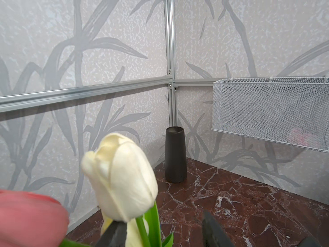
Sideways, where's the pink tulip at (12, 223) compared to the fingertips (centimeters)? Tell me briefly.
For the pink tulip at (12, 223): 7.7 centimeters to the left.
